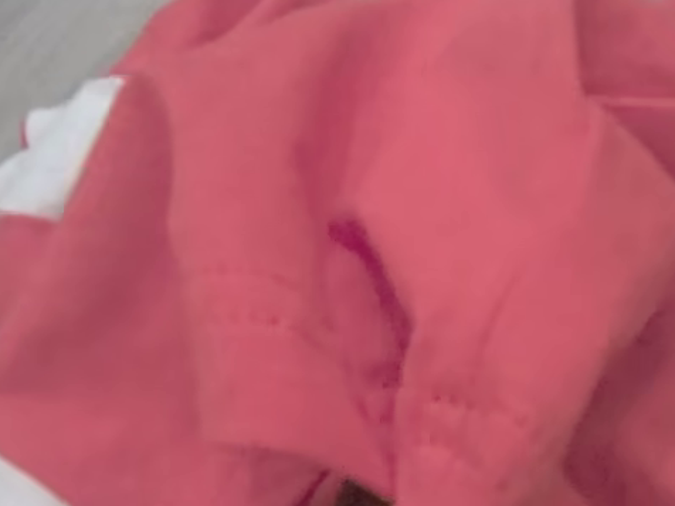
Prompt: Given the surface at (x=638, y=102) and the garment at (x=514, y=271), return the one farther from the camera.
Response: the surface at (x=638, y=102)

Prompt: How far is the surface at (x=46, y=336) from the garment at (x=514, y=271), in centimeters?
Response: Roughly 7.4 cm.

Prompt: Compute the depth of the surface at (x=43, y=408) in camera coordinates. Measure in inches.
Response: Its depth is about 4.2 in.

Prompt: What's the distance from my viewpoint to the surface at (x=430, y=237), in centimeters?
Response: It's 8.0 cm away.

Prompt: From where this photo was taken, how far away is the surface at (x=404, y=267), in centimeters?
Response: 8.0 cm, roughly.

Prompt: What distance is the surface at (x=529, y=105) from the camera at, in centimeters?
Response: I'd estimate 8.6 cm.

